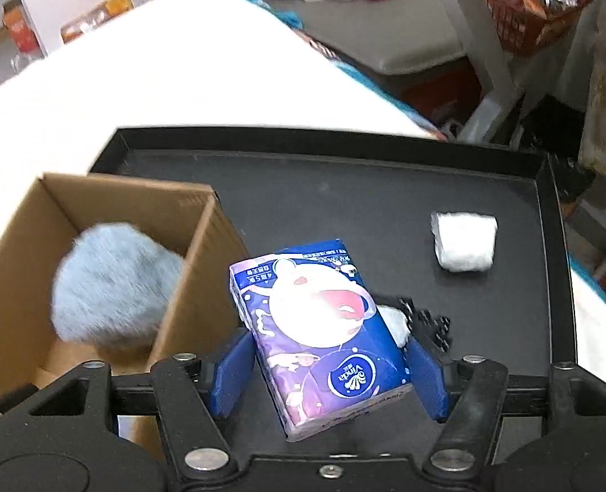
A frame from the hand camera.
**Question:** In this picture, how far from the camera is the box located at (191, 295)?
**Answer:** 20.6 cm.

**Question:** In this picture, how far from the camera is the spot at pixel (23, 282)?
**Answer:** 24.9 cm.

**Question:** In this picture, how far from the camera is the spot at pixel (98, 422)?
**Answer:** 6.8 cm.

**Question:** In this picture, how far from the camera is the purple tissue pack located at (320, 323)?
**Answer:** 13.1 cm.

**Question:** In this picture, how far from the camera is the black tray located at (320, 140)?
**Answer:** 34.2 cm.

**Question:** In this picture, how far from the camera is the white rolled cloth located at (464, 241)?
**Answer:** 26.7 cm.

**Question:** If you measured straight from the white rolled cloth located at (464, 241) to the black tray located at (320, 140) with a ruler, what would you get?
**Answer:** 14.7 cm.

